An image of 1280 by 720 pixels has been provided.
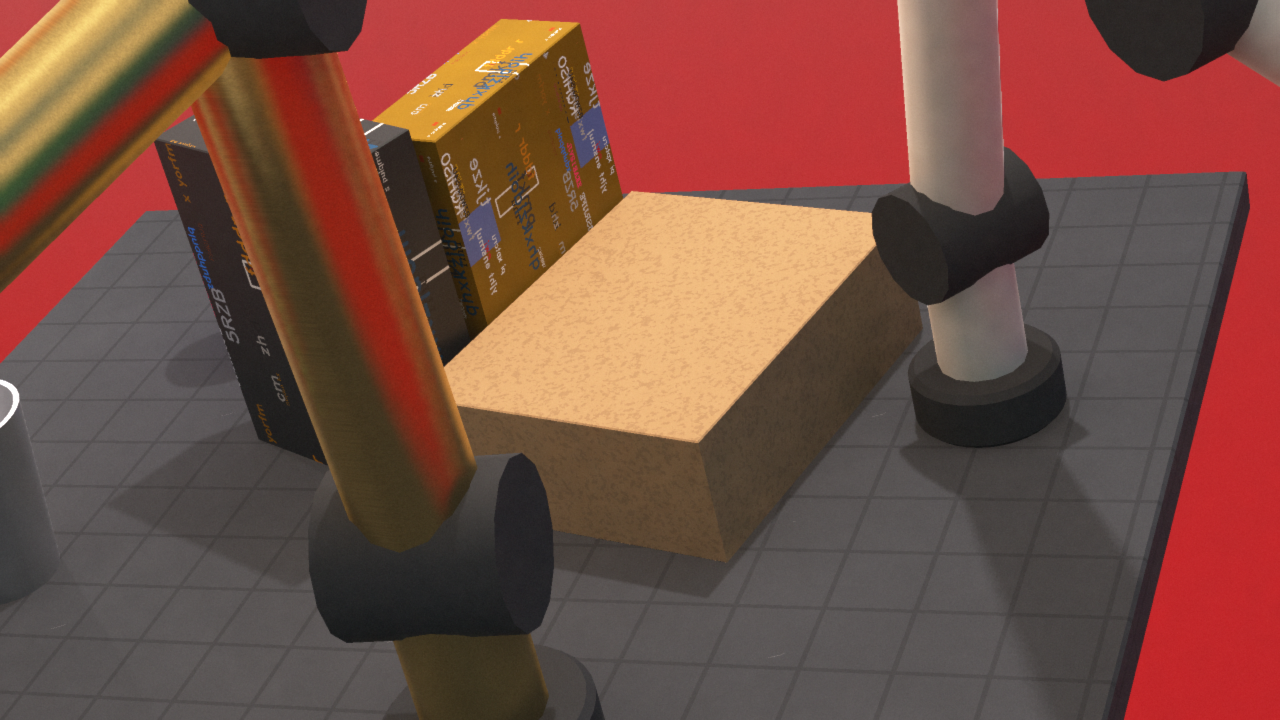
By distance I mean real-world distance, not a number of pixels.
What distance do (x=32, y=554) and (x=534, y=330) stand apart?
32.4 cm

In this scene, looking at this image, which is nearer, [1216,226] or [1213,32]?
[1213,32]

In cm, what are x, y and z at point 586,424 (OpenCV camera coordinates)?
(-2.9, 3.5, 131.8)

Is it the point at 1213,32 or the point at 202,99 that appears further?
the point at 202,99

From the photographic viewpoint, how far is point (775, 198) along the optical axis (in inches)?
65.72

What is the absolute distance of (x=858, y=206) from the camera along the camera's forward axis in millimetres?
1633

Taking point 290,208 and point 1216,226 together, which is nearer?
point 290,208

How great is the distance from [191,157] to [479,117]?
0.552ft

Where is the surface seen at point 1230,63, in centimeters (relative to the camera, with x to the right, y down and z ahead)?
(85.1, -42.7, 352.3)

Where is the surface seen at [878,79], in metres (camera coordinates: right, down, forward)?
(0.364, -0.428, 3.732)

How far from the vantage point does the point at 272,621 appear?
1.365 m

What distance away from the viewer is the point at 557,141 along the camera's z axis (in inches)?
58.06

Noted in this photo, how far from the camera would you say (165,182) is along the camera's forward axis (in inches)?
156.76

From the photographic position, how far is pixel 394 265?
1.044 meters

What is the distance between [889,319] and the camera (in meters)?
1.443

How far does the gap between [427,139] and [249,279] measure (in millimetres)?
147

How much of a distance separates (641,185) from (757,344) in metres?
2.262

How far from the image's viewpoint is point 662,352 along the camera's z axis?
1365 mm

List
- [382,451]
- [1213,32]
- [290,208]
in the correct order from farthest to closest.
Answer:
1. [382,451]
2. [290,208]
3. [1213,32]

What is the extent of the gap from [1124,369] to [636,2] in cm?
288.9

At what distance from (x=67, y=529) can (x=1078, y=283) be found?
636mm

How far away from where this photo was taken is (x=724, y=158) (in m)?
3.614

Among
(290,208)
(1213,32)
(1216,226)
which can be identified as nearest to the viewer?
(1213,32)
